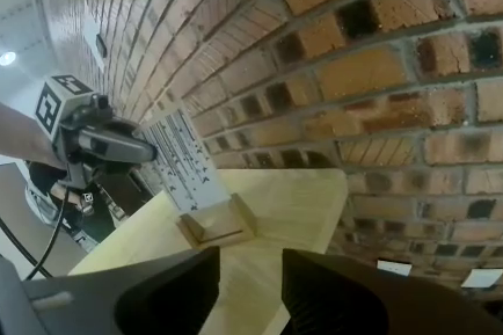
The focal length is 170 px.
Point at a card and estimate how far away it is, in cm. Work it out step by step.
Pixel: (177, 157)
Edge pixels: (159, 118), (205, 208)
Size in the image = √((205 - 159)² + (208 - 118)²) = 101 px
Actual size ≈ 13.3 cm
Depth = focal length × actual size / size in the image = 170 × 13.3 / 101 = 22.4 cm
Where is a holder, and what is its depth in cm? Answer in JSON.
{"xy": [219, 218], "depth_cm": 25.2}
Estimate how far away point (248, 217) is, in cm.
23.9
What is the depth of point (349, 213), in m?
0.341
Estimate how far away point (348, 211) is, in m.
0.339
